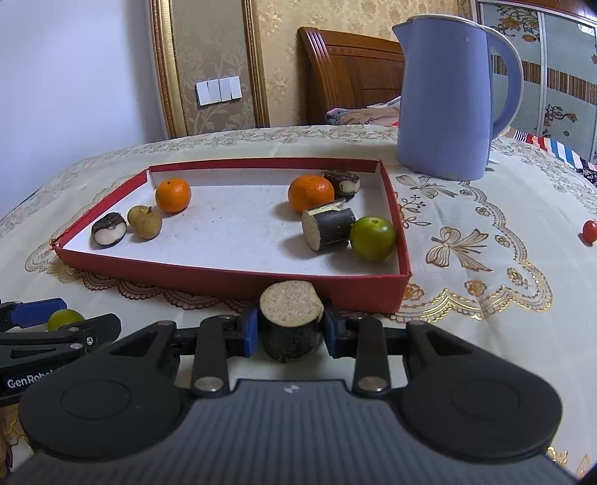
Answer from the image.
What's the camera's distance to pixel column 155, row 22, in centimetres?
Approx. 63.7cm.

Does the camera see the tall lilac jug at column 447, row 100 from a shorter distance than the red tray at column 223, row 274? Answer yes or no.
No.

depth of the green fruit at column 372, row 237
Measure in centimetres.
Approx. 18.7cm.

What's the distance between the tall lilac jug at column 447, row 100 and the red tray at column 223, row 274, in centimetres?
Approx. 33.7cm.

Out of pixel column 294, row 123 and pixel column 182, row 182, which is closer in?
Pixel column 182, row 182.

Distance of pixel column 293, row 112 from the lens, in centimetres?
Approx. 116.4cm.

